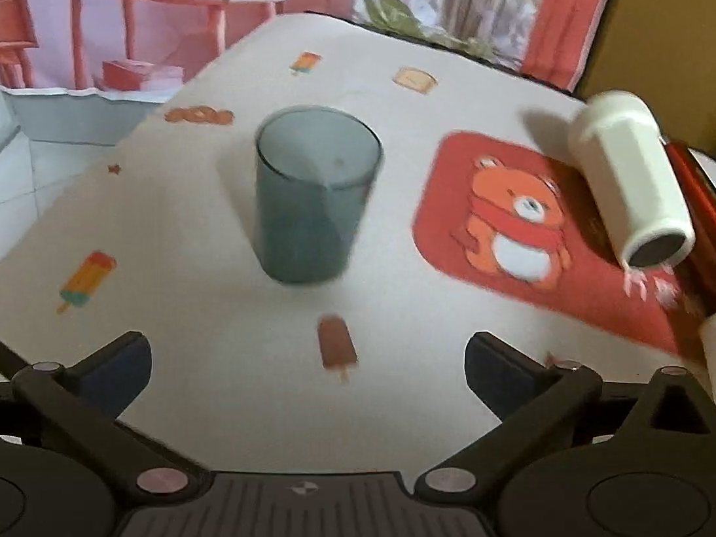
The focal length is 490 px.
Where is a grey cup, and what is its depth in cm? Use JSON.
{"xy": [315, 197], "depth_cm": 24.7}
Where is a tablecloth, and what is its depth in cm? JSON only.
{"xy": [197, 275], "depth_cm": 30.4}
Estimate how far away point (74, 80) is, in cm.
92.2
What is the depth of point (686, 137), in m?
0.546
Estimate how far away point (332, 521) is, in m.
0.052
